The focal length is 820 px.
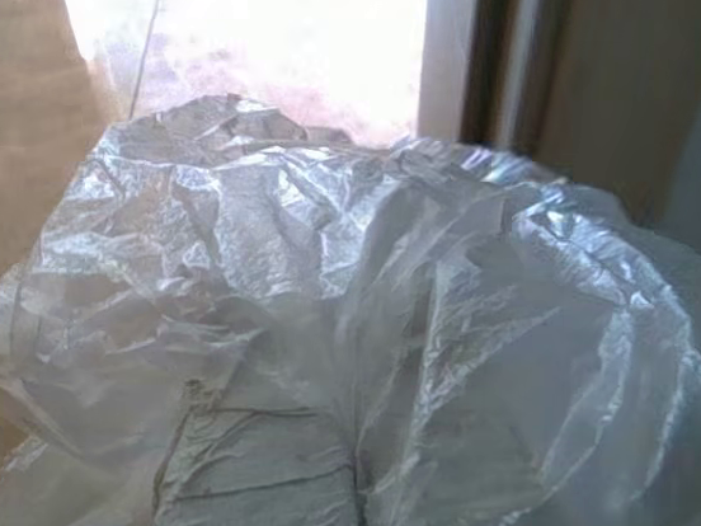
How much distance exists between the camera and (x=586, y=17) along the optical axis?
0.39m

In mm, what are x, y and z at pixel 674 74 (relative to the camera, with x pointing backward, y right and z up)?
(-413, 153, 90)

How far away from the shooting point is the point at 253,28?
1.38 m

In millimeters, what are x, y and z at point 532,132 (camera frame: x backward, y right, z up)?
(-446, 93, 68)

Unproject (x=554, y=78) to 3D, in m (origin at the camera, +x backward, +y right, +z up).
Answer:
(-0.417, 0.098, 0.091)

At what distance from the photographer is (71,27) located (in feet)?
4.54

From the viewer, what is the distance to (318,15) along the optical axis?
1402mm

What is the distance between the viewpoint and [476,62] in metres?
0.48

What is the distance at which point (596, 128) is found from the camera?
436 millimetres

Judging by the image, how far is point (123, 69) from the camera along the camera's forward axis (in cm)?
130.0

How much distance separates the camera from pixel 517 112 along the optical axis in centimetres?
43.8

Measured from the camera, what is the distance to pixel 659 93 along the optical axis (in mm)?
421
